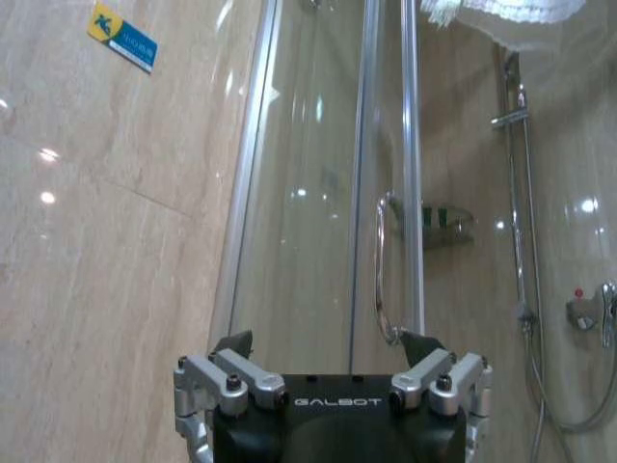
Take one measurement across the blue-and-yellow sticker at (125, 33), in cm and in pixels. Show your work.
Actual span ≈ 6.2 cm
Opposite edges: (114, 50), (131, 25)
Apparent span = √((131 − 114)² + (50 − 25)²) = 30 px
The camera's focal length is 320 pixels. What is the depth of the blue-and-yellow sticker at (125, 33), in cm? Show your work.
Distance from the camera = focal length × actual span / apparent span = 320 × 6.2 / 30 = 66.1 cm
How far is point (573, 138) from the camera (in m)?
1.022
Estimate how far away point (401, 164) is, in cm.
47.6
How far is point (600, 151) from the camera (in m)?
0.963
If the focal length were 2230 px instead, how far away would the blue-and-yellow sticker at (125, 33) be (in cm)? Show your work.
Distance from the camera = focal length × actual span / apparent span = 2230 × 6.2 / 30 = 460.9 cm
